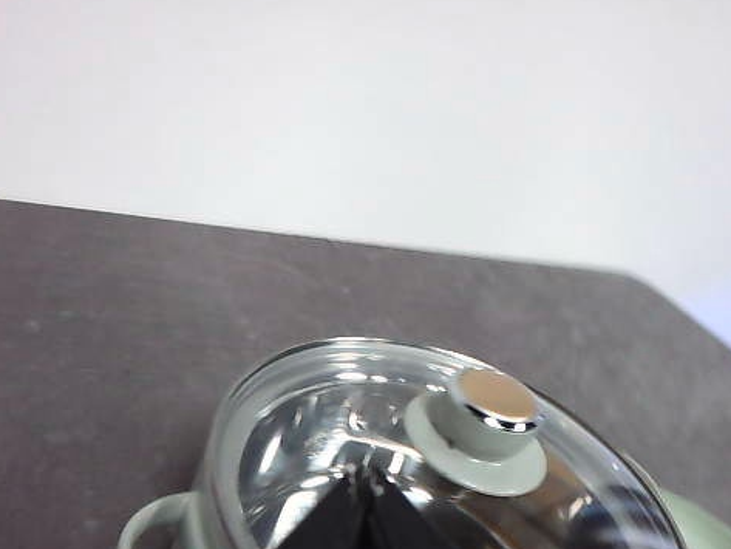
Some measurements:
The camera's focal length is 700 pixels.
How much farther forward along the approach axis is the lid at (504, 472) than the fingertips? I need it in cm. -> About 15.2 centimetres
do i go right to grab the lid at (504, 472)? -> Yes
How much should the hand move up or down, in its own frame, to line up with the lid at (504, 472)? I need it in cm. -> Down 8.5 centimetres
